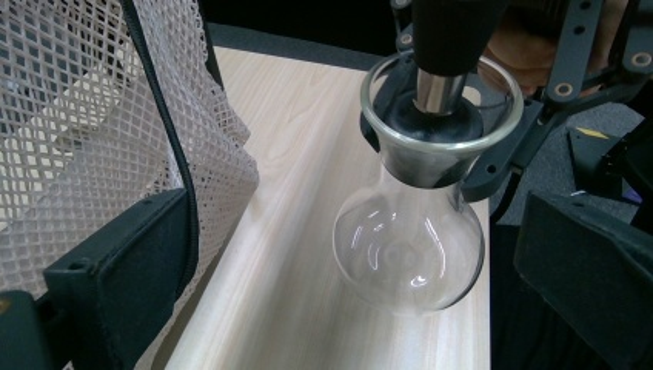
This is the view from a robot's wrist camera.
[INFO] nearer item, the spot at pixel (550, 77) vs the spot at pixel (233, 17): the spot at pixel (550, 77)
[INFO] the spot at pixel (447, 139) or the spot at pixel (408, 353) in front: the spot at pixel (447, 139)
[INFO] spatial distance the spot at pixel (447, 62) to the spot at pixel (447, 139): 1 in
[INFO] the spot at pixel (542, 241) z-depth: 3 in
